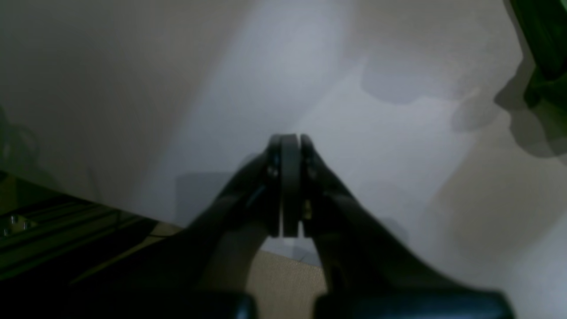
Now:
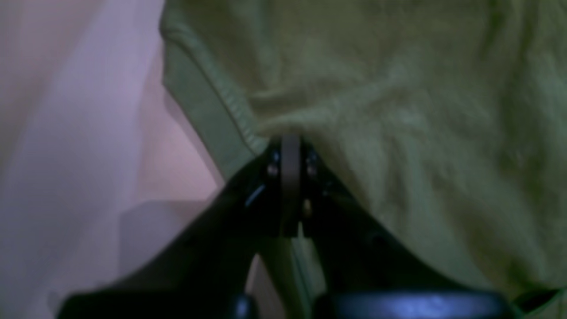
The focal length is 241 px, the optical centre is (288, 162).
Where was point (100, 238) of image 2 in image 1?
[338, 53]
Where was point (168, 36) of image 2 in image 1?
out of view
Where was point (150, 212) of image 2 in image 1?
[386, 32]
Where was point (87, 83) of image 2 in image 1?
out of view
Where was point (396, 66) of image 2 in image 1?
out of view
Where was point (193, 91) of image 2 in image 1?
out of view
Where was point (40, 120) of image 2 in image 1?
out of view
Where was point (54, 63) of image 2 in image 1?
out of view
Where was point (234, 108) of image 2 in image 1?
out of view
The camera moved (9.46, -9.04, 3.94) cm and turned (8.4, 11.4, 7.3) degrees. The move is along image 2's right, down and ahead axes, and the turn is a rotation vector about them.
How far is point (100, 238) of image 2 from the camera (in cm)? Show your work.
In image 1: (338, 53)
Lens distortion: small
With the camera's turn undone = (338, 53) rotated by (-8.4, -11.4, -7.3) degrees = (277, 92)
Parallax in x = 277 - 100 = 177 px
Pixels from centre = 277 - 288 = -11 px
Depth = (focal length × move right - pixels from centre × move ahead) / parallax = (241 × 9.46 - (-11) × 3.94) / 177 = (2279.86 - (-43.34)) / 177 = 2323.2 / 177 = 13.1 cm
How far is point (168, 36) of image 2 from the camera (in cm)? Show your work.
In image 1: out of view, so can't triangulate
Estimated depth ≈ 12.4 cm
